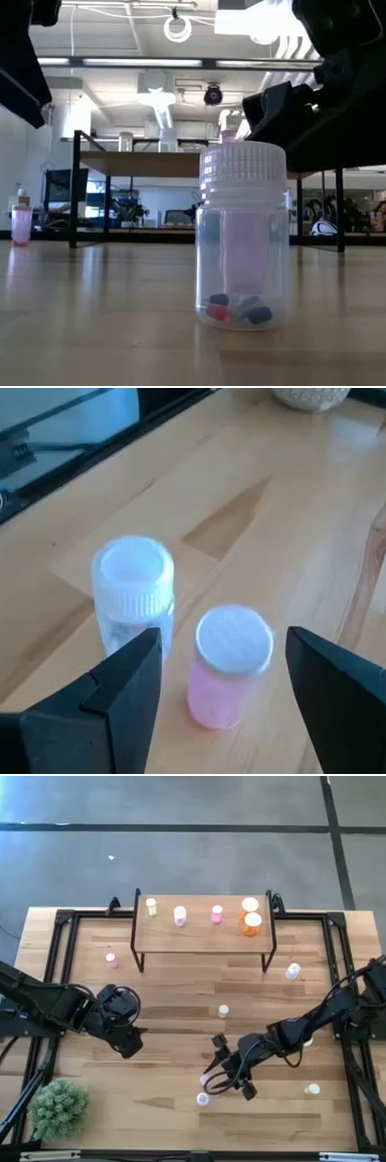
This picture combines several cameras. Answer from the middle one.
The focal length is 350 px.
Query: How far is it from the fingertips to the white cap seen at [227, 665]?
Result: The fingertips are 0.008m from the white cap seen at [227, 665].
